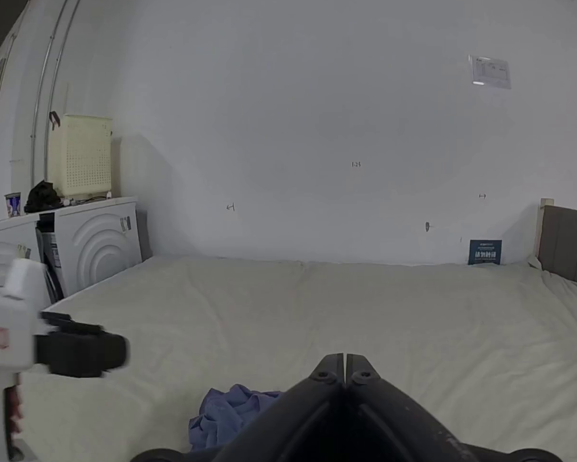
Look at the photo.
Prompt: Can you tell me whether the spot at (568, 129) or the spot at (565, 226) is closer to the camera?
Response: the spot at (565, 226)

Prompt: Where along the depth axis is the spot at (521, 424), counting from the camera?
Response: about 24.0 cm

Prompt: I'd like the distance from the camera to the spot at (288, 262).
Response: about 124.1 cm

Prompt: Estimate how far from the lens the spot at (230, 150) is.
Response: about 135.5 cm

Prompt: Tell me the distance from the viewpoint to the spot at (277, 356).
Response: about 54.9 cm

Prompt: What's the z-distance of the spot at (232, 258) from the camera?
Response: about 133.2 cm

